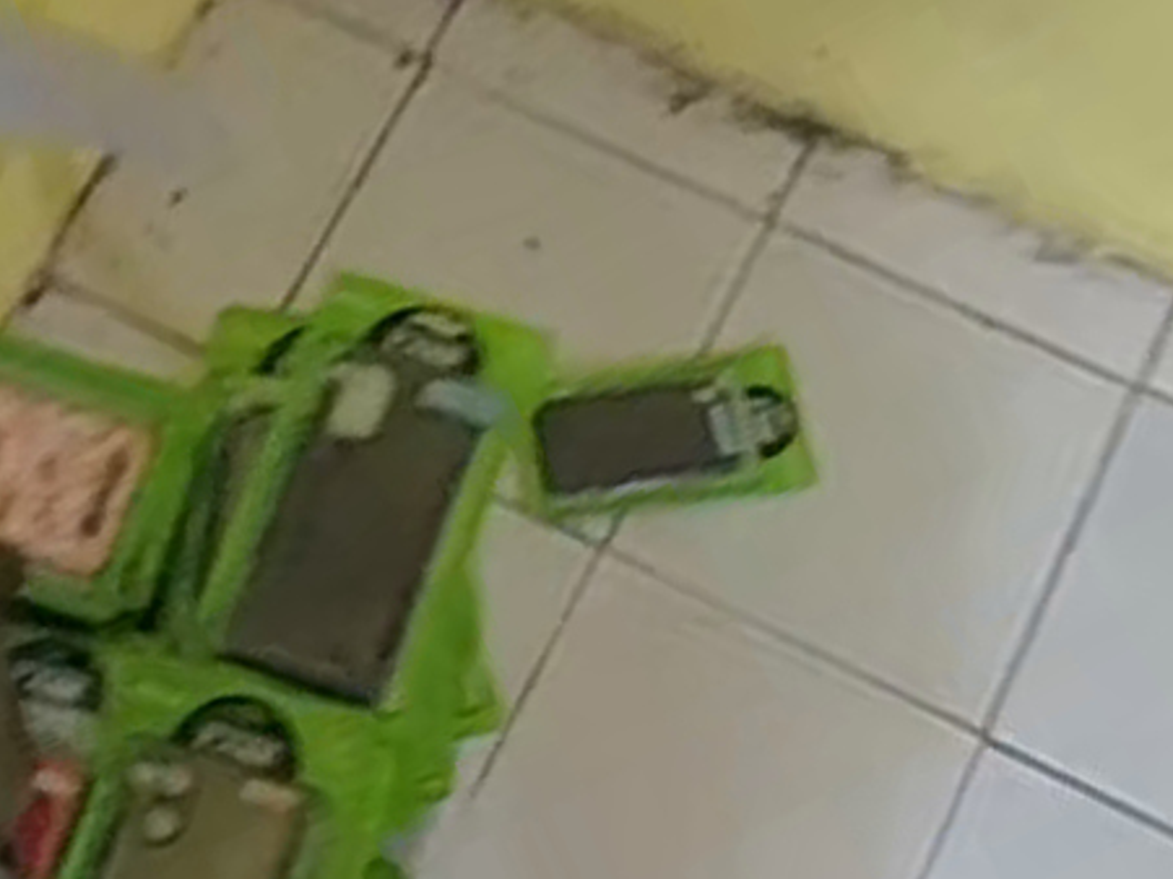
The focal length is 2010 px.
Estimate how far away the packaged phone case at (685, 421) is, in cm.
148.6
